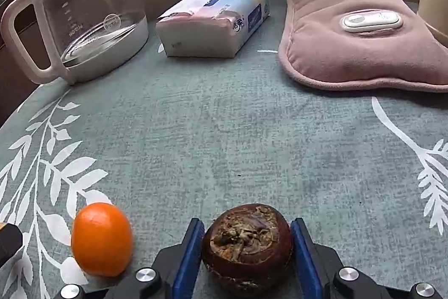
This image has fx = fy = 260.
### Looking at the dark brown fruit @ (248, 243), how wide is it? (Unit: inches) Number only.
1.5

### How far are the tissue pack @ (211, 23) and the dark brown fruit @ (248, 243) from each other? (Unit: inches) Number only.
8.3

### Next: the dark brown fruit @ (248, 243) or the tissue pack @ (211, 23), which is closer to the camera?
dark brown fruit

